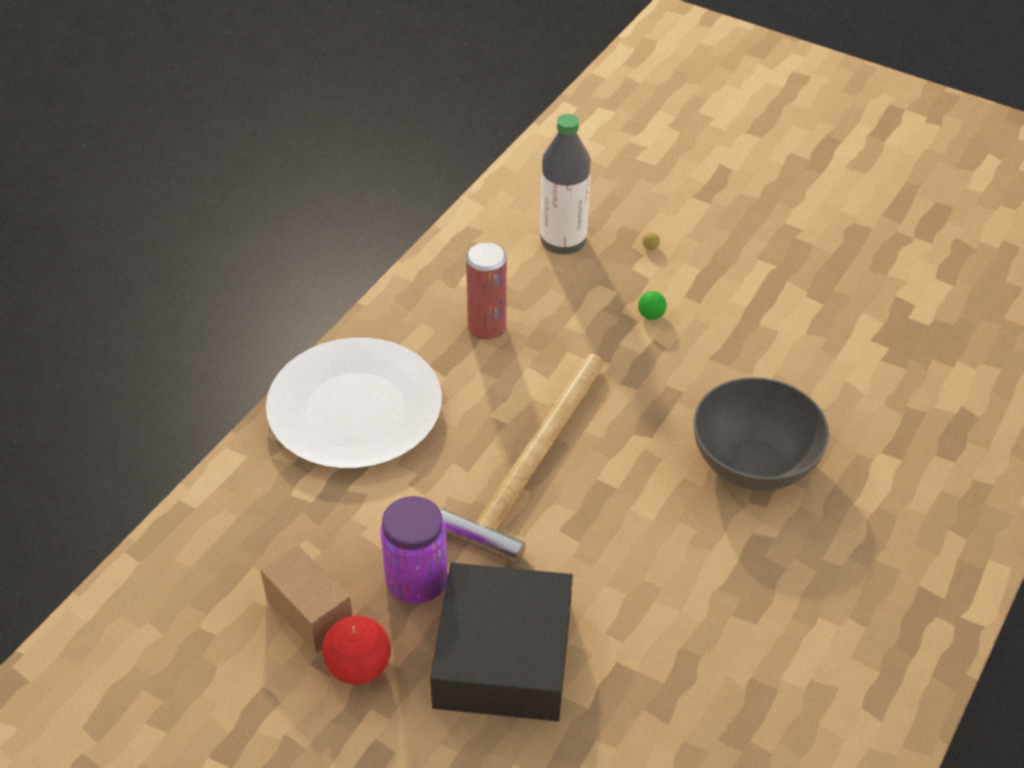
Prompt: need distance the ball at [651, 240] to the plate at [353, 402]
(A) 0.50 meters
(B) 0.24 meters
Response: A

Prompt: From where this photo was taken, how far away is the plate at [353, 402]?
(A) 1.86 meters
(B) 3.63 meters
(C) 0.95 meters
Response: A

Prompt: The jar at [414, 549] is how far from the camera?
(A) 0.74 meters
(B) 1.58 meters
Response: B

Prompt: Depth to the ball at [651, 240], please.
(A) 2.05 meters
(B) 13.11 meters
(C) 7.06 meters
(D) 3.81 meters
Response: A

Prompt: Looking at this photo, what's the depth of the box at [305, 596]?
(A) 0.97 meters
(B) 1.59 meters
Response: B

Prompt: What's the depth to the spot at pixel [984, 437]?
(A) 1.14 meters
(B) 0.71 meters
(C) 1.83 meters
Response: C

